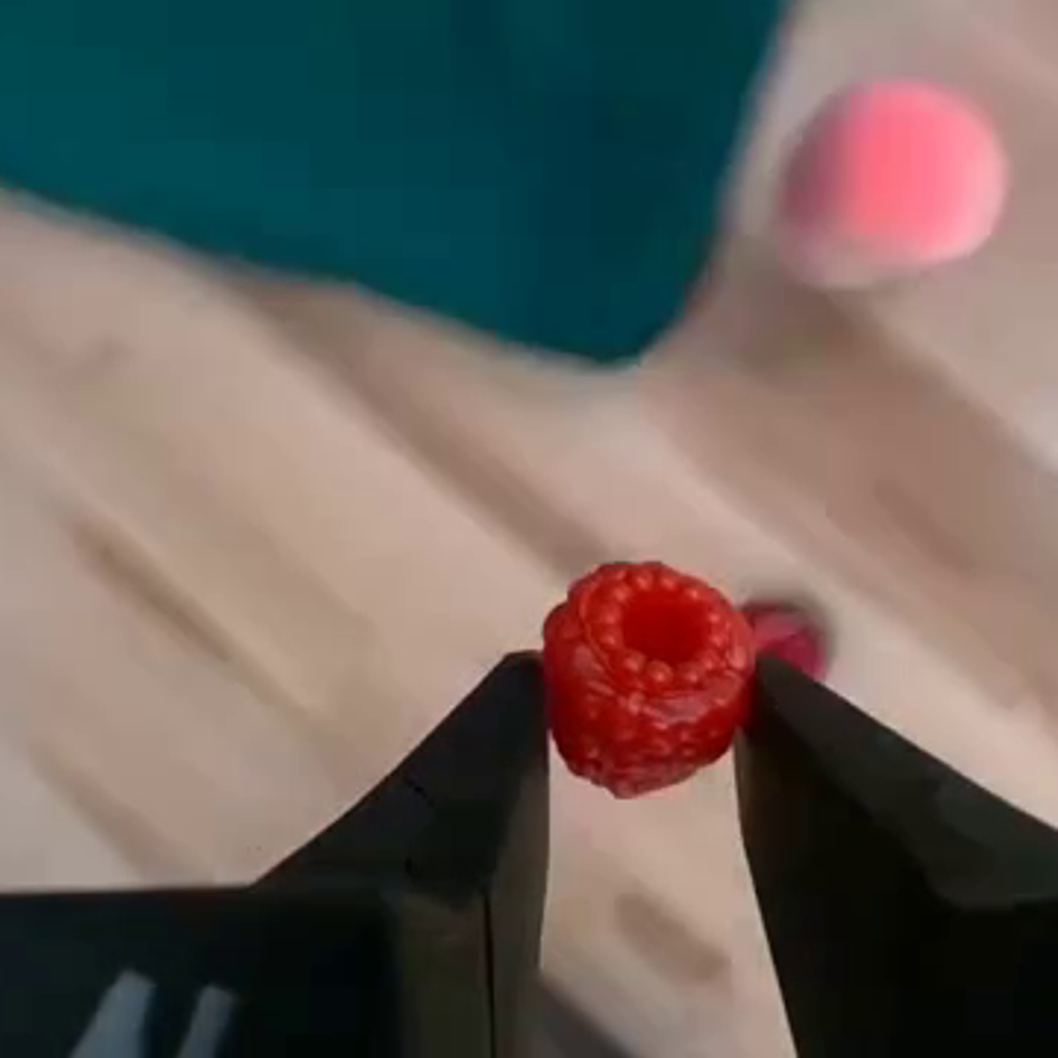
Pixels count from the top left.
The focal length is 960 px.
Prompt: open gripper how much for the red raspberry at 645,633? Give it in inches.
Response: 0.8

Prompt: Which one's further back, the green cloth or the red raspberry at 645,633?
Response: green cloth

